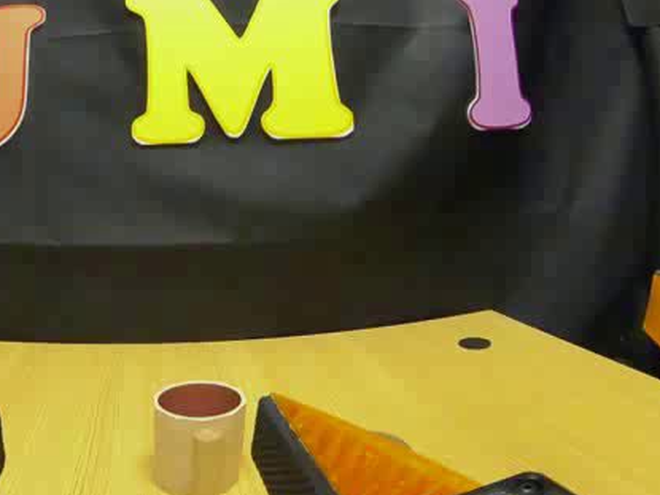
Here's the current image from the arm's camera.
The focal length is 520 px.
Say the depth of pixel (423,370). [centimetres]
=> 65.2 cm
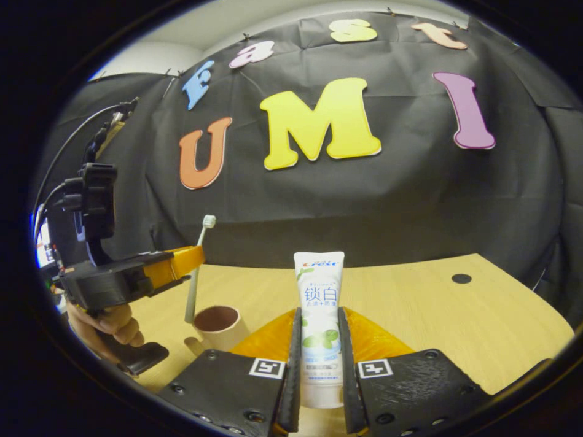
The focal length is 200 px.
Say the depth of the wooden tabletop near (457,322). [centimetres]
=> 20.0 cm
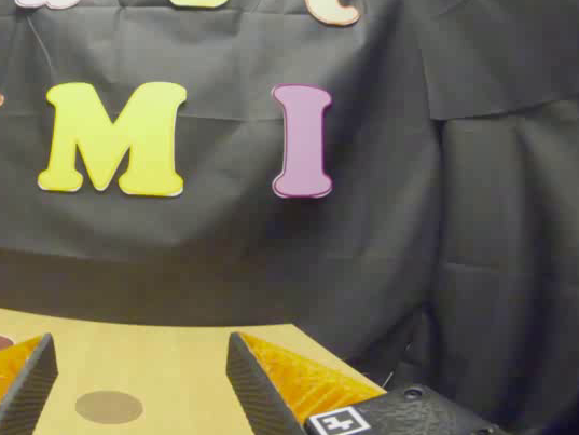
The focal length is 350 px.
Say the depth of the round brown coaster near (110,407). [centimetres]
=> 38.6 cm
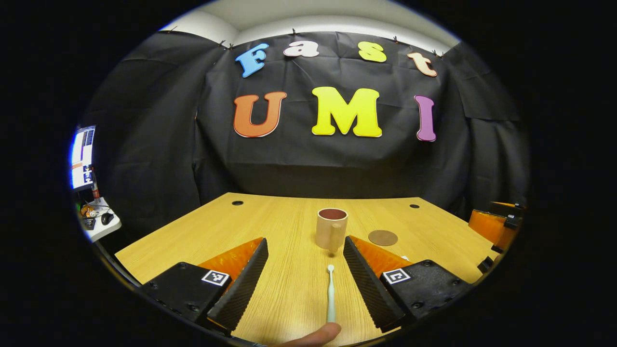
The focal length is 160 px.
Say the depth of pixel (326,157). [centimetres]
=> 70.0 cm
